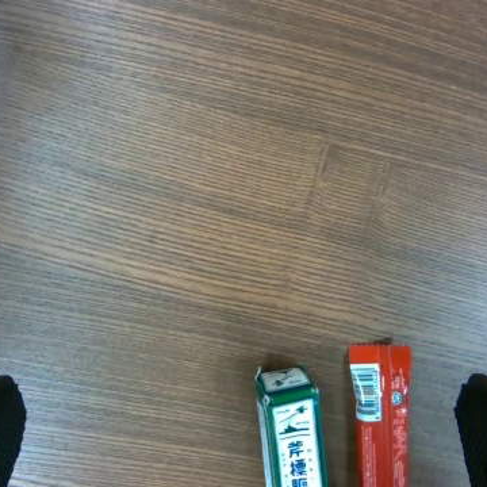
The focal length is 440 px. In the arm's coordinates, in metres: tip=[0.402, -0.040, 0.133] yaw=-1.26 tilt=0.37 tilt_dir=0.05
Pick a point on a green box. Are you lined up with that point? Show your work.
Green box: at (288, 394)
Where the gripper would land: (215, 280)
Offset right in the image ≈ 0.036 m
Offset up in the image ≈ -0.054 m
Image right, in the arm's axes = (cos(yaw), sin(yaw)) = (cos(-1.26), sin(-1.26)) = (0.306, -0.952)
Image up, in the arm's axes = (-sin(yaw), cos(yaw)) = (0.952, 0.306)
Move = offset right × image right + offset up × image up = 0.036 × (0.306, -0.952) + (-0.054) × (0.952, 0.306) = (-0.040, -0.051) m
New position = tip + move = (0.402, -0.040) + (-0.040, -0.051) = (0.362, -0.091) m
Length of the move = √((-0.040)² + (-0.051)²) = 0.065 m
Lined up (within 0.02 m)? 0.065 ≥ 0.02, so no
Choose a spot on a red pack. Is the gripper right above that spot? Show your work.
Red pack: at (379, 360)
Where the gripper would land: (215, 280)
Offset right in the image ≈ 0.093 m
Offset up in the image ≈ -0.045 m
Image right, in the arm's axes = (cos(yaw), sin(yaw)) = (cos(-1.26), sin(-1.26)) = (0.306, -0.952)
Image up, in the arm's axes = (-sin(yaw), cos(yaw)) = (0.952, 0.306)
Move = offset right × image right + offset up × image up = 0.093 × (0.306, -0.952) + (-0.045) × (0.952, 0.306) = (-0.014, -0.102) m
New position = tip + move = (0.402, -0.040) + (-0.014, -0.102) = (0.388, -0.142) m
Length of the move = √((-0.014)² + (-0.102)²) = 0.103 m
Lined up (within 0.02 m)? 0.103 ≥ 0.02, so no
